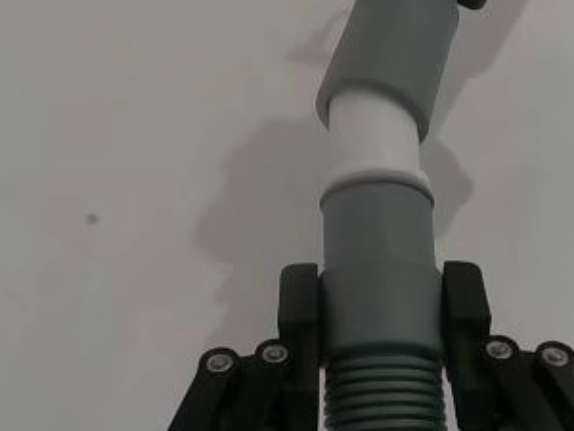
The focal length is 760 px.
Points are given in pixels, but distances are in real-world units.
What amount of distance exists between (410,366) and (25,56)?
0.292m

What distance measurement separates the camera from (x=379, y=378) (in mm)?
147

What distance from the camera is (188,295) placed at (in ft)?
0.944

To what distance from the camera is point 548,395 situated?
0.455 feet

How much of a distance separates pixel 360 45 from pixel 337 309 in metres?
0.066

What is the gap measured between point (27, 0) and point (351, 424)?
331mm

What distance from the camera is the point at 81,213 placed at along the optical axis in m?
0.313

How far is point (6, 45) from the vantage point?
379mm

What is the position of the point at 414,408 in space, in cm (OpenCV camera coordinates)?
(2.5, 3.7, 14.4)

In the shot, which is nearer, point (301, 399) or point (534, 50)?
point (301, 399)

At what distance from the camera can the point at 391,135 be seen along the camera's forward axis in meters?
0.170

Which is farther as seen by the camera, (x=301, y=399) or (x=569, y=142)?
(x=569, y=142)

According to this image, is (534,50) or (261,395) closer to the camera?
(261,395)

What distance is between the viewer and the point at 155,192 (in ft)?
1.048

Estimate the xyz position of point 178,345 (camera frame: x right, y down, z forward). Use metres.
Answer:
(-0.038, 0.046, 0.275)

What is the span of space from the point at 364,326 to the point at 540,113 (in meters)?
0.205

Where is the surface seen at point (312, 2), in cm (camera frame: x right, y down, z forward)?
(1.4, -10.8, 38.3)

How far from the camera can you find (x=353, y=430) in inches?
5.67

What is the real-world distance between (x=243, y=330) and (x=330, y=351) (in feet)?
0.425

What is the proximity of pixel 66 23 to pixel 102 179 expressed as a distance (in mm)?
109

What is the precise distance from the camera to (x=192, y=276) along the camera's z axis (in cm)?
29.3
